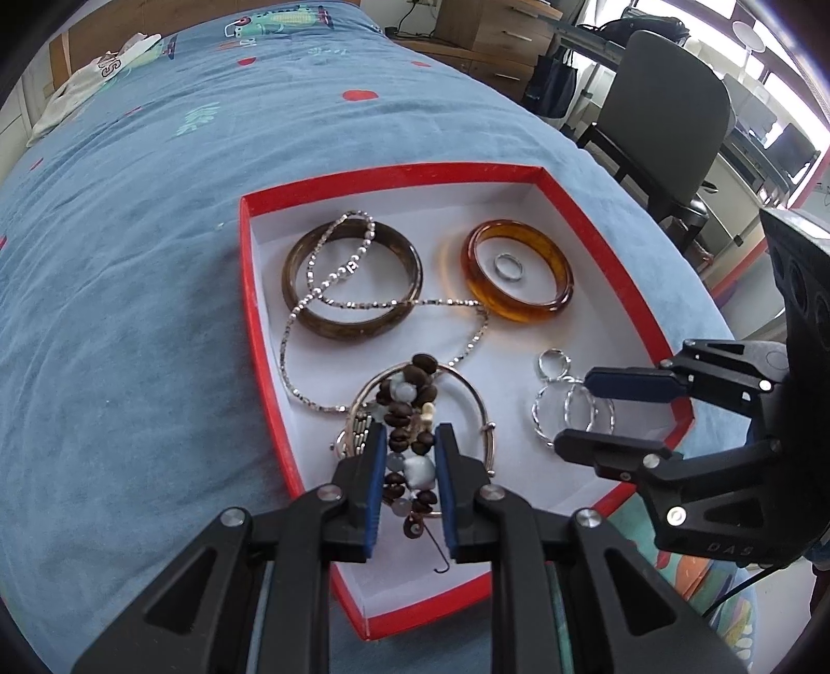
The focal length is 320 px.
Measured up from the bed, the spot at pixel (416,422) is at 0.6 inches.
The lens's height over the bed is 5.1 inches.
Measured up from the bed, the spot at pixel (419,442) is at 0.7 inches.
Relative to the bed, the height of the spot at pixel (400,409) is 0.7 inches.
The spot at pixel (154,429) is 0.0 inches above the bed.
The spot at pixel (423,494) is 0.6 inches above the bed.
